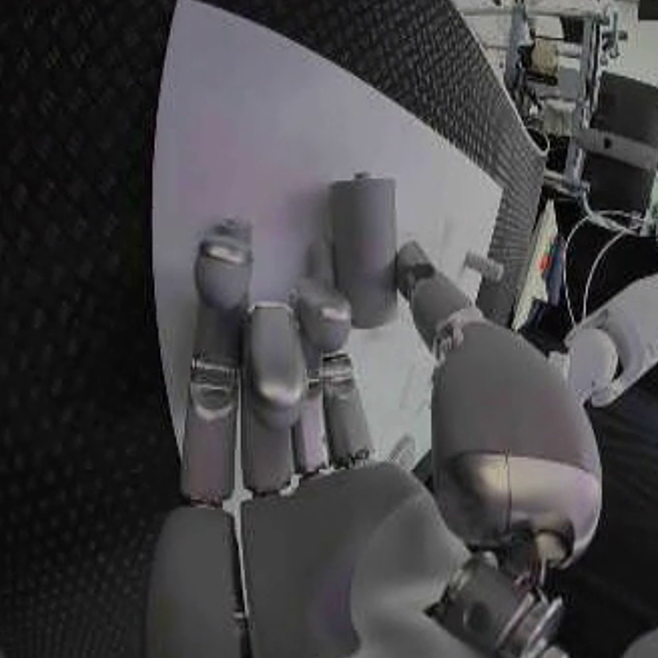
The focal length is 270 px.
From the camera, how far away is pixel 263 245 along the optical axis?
0.408 feet

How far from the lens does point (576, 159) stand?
2.233 ft

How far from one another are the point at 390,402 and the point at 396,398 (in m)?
0.010

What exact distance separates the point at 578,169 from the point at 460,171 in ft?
3.537

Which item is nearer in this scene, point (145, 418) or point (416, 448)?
point (145, 418)

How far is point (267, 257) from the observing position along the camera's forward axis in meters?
0.128

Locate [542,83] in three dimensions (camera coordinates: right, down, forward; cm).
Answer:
(82.8, -79.8, 67.0)

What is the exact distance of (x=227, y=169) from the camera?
0.331ft

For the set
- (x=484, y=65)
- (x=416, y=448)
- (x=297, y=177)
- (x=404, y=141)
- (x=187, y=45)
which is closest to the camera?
(x=187, y=45)

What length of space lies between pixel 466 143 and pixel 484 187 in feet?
0.226

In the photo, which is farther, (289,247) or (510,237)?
(510,237)

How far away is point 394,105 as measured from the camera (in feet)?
0.457

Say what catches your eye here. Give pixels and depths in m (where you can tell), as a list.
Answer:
- cylinder (366,247)
- board (243,129): 0.098 m

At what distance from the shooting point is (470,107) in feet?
0.645

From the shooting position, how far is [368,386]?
0.228m

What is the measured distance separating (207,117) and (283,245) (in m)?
0.060

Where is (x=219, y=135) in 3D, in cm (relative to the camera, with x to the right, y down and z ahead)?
(-4.6, -6.0, 9.3)

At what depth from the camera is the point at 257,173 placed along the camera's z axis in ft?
0.359
